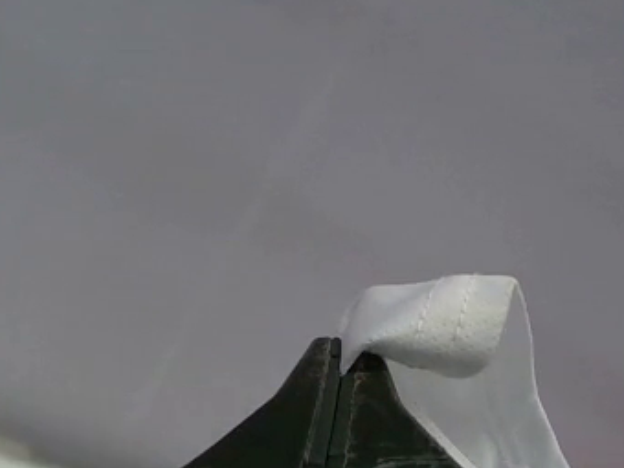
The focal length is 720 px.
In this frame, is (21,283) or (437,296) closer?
(437,296)

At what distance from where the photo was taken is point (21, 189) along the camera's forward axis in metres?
0.67

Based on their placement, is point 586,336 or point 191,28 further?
point 586,336

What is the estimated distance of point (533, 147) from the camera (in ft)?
2.24

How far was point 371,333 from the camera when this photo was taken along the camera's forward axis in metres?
0.15

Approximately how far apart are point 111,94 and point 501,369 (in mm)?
552

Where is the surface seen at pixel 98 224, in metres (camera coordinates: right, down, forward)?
(-0.197, -0.008, 0.690)

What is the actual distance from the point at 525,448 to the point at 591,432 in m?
0.75

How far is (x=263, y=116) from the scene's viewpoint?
2.161ft

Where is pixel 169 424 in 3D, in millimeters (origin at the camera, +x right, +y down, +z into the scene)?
(-152, 207, 782)

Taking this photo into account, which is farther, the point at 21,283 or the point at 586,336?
the point at 586,336

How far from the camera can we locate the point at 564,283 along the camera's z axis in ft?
2.44

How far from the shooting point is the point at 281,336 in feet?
2.46

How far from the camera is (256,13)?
0.62 meters

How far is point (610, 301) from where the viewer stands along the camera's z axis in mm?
755

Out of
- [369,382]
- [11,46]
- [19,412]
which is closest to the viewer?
[369,382]

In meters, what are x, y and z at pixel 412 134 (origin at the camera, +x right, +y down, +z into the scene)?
(0.094, -0.092, 0.672)

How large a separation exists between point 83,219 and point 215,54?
0.20 m

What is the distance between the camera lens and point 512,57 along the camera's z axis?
2.123 ft

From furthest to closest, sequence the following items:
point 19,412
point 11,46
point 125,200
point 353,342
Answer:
point 19,412 → point 125,200 → point 11,46 → point 353,342

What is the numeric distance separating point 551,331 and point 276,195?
1.105 ft

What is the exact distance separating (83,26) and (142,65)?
0.177ft

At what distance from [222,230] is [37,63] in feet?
0.70
